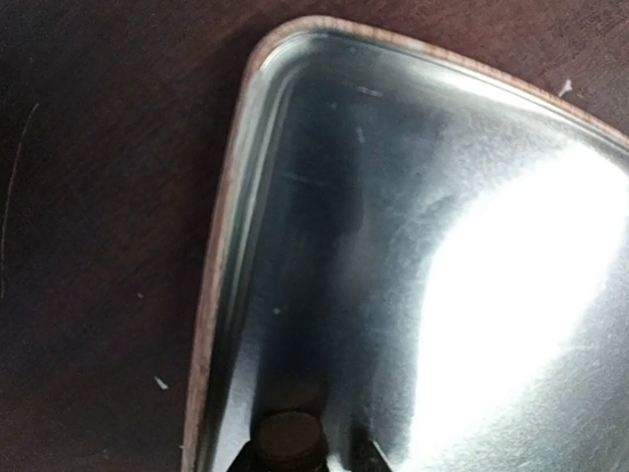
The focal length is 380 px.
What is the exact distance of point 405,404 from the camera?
8.6 cm

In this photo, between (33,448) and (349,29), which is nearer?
(349,29)

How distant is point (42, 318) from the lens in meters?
0.085

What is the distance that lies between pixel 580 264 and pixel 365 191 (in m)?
0.056

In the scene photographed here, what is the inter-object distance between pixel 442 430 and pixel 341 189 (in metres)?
0.067

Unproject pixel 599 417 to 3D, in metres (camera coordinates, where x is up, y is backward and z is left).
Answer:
(-0.055, -0.089, -0.090)

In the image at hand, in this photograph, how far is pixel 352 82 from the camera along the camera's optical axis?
0.072 meters

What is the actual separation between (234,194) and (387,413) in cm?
6.3

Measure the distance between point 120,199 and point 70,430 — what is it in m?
0.077

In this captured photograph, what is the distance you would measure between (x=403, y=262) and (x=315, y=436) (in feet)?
0.149

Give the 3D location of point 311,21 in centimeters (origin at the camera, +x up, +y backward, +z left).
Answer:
(4.4, -7.0, 0.1)

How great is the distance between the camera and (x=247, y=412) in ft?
0.287

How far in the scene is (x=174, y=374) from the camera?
0.087 metres

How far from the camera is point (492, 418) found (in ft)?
0.286

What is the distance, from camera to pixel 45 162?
0.077 m

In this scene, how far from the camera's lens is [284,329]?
83mm

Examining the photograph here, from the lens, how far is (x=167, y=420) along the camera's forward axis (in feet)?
0.296

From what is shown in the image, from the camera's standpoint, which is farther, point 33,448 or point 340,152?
point 33,448

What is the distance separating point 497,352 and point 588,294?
29 mm

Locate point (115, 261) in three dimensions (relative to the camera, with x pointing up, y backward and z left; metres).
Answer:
(-0.005, -0.082, 0.046)
